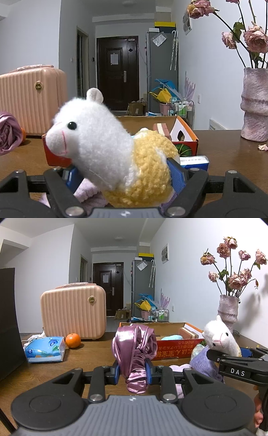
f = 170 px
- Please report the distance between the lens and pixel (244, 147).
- 17.0 inches
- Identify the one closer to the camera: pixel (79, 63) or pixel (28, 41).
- Pixel (28, 41)
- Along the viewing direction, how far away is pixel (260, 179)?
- 10.5 inches
